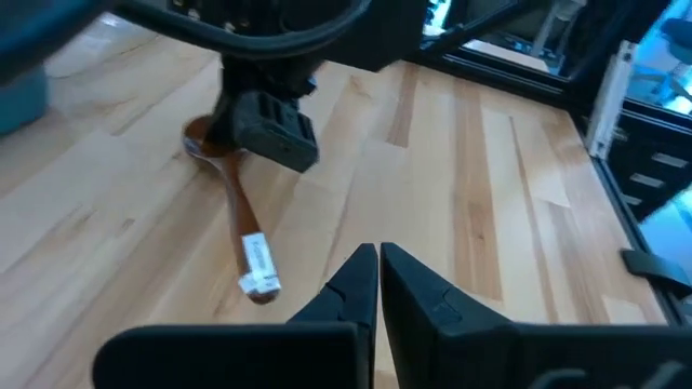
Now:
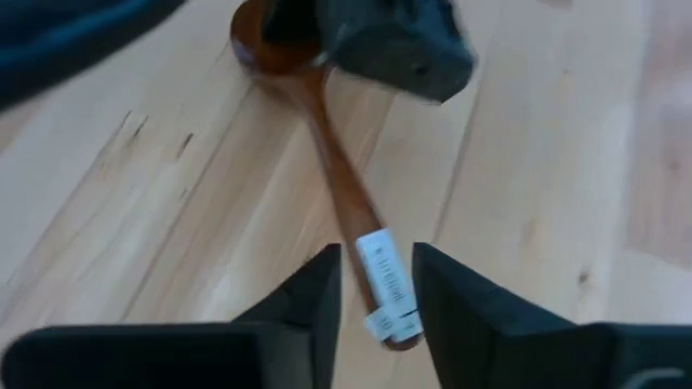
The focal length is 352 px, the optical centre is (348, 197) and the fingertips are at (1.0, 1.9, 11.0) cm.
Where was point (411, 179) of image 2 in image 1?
[303, 248]
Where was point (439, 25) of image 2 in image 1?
[297, 130]
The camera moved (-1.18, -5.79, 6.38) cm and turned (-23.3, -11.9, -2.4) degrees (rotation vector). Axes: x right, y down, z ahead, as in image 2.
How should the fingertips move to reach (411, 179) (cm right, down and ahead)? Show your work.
In image 1: (303, 248)
Lens distortion: small
Corrected for the turn = (303, 248) rotated by (23.3, 11.9, 2.4) degrees = (378, 102)
Shift in y = 102 - 179 = -77 px
Pixels from centre = 102 - 197 = -95 px
Depth = (focal length · move down - pixels from centre · move ahead) / shift = (352 · (-5.79) - (-95) · 6.38) / (-77) = (-2038.08 - (-606.1)) / (-77) = -1431.98 / (-77) = 18.6 cm
Right of the camera = (x - centre x) · depth / focal length = (411 - 348) · 18.6 / 352 = 3.3 cm
Down from the camera = (y - centre y) · depth / focal length = (179 - 197) · 18.6 / 352 = -1.0 cm
From the fingertips = (right, down, depth) - fingertips = (3.3, -1.0, 18.6) - (1.0, 1.9, 11.0) = (2.3, -2.9, 7.6) cm
Would closing now pinch that exact spot? no
